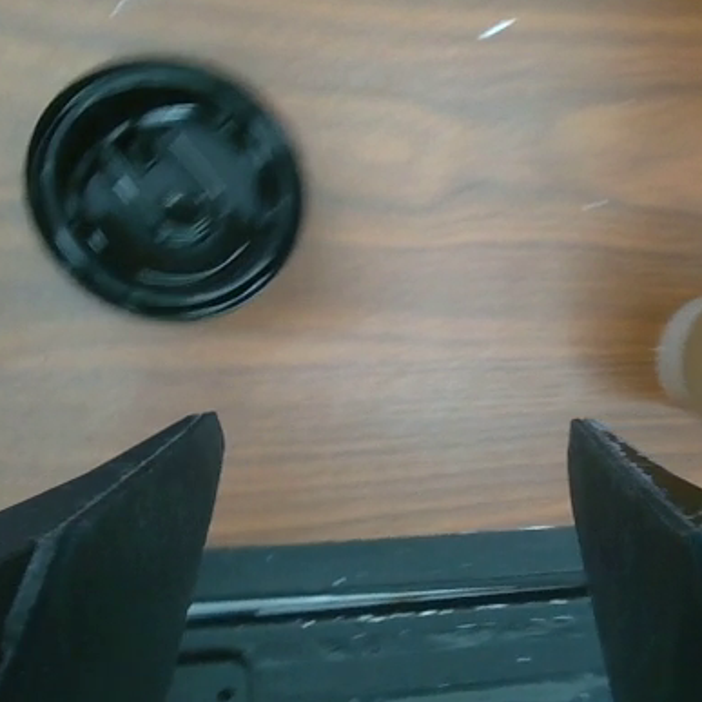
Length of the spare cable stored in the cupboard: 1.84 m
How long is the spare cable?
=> 1.84 m
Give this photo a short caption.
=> Gripper above a wood-grain surface
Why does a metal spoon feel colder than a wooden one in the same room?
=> Metal conducts heat away from your hand faster than wood does.
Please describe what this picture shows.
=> A blurry view past two dark gripper fingers shows a round black object on a wood-grain surface, with a pale rounded object partly visible at the right edge and a dark strip along the bottom.
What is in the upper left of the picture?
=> A round black lid-like object
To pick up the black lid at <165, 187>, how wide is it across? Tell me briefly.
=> Around 9.2 centimeters, I'd say.
